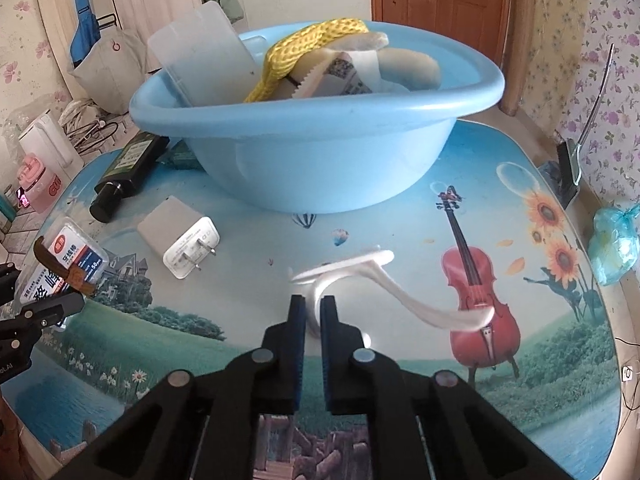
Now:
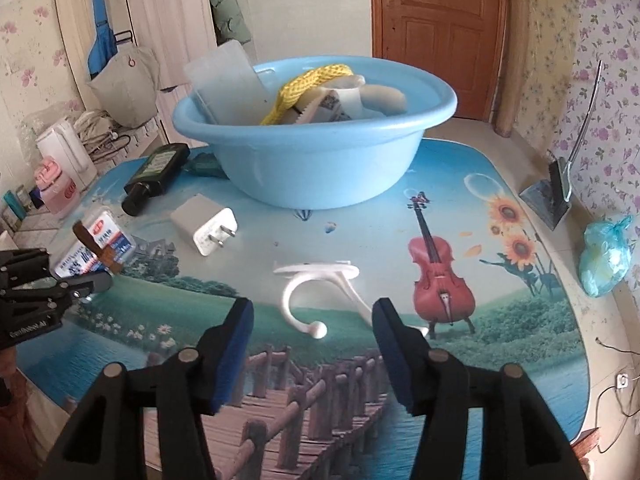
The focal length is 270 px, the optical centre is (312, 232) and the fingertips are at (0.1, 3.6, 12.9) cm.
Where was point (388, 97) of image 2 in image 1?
[416, 65]
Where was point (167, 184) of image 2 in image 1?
[142, 181]
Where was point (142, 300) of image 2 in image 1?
[112, 335]
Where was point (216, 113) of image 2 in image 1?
[189, 92]
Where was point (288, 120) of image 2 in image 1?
[281, 94]
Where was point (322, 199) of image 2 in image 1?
[330, 200]
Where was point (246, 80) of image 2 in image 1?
[228, 49]
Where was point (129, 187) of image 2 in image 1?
[99, 188]
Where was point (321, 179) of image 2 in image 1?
[329, 174]
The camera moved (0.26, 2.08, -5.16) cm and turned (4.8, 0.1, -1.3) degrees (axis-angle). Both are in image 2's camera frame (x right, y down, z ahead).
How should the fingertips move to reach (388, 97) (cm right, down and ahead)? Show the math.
Same point in image 1: (416, 65)
Lens distortion: too large to triangulate
Depth: about 18.0 cm
Right of the camera: about 5.7 cm
Down from the camera: about -10.2 cm
Offset = (right, down, depth) - fingertips = (5.7, -10.2, 18.0) - (0.1, 3.6, 12.9) = (5.6, -13.8, 5.1) cm
Between the fingers? no
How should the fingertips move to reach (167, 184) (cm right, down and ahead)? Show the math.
Same point in image 1: (142, 181)
Lens distortion: too large to triangulate
Depth: about 26.8 cm
Right of the camera: about -16.3 cm
Down from the camera: about -5.4 cm
Offset = (right, down, depth) - fingertips = (-16.3, -5.4, 26.8) - (0.1, 3.6, 12.9) = (-16.4, -9.0, 13.9) cm
Between the fingers? no
